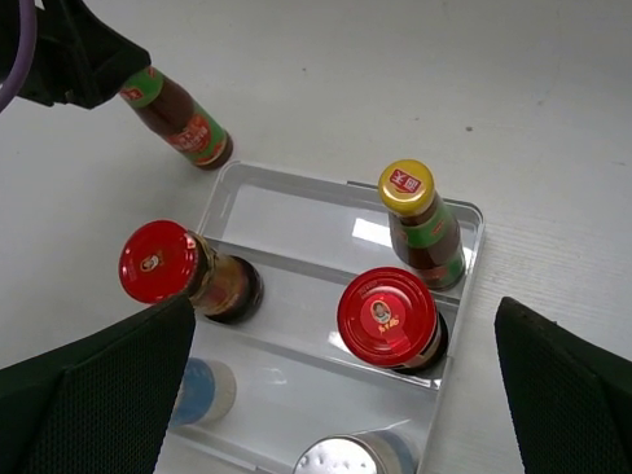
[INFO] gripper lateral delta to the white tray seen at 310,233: Left: 5 cm.
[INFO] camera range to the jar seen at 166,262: 38 cm.
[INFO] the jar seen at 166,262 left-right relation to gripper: Left.
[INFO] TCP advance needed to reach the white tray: 26 cm.
